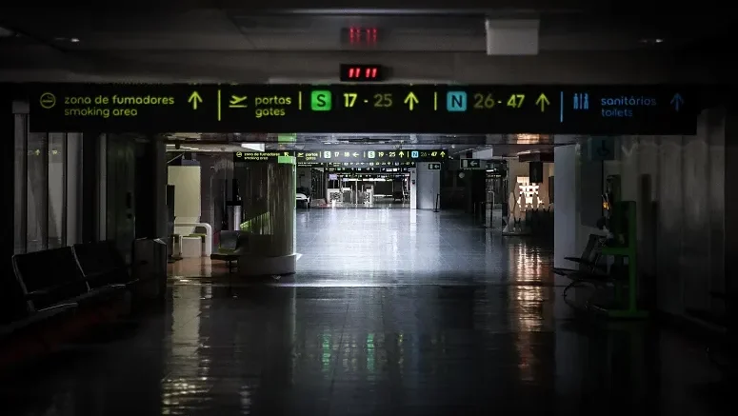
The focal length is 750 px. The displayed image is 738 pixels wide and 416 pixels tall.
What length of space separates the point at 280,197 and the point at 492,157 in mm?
12919

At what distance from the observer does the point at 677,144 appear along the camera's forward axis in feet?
33.3

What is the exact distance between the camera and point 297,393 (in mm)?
6477

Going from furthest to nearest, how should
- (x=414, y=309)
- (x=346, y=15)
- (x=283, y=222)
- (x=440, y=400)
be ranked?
(x=283, y=222), (x=414, y=309), (x=346, y=15), (x=440, y=400)

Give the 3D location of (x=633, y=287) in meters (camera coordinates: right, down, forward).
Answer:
(3.66, 1.11, 10.34)

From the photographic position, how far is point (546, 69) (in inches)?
382

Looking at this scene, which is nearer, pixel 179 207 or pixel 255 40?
pixel 255 40

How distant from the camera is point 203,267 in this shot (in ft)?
55.0

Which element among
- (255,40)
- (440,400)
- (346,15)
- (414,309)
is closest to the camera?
(440,400)

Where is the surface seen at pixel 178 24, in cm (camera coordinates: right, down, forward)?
(-201, -194, 791)

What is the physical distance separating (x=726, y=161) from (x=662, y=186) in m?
1.98

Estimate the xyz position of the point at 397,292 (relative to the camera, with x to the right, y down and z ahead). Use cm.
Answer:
(49, 146, 1289)

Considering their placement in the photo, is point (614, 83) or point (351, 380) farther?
point (614, 83)

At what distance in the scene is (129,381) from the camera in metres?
6.86

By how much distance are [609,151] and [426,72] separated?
4.91 meters

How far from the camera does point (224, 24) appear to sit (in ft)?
25.9

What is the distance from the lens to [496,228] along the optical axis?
3212 centimetres

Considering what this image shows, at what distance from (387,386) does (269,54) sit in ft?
16.1

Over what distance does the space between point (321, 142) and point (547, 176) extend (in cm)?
1711

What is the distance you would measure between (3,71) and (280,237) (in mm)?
7040

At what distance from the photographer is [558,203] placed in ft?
54.3

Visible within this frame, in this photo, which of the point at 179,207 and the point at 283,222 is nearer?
the point at 283,222

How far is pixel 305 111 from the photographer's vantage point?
8648 mm
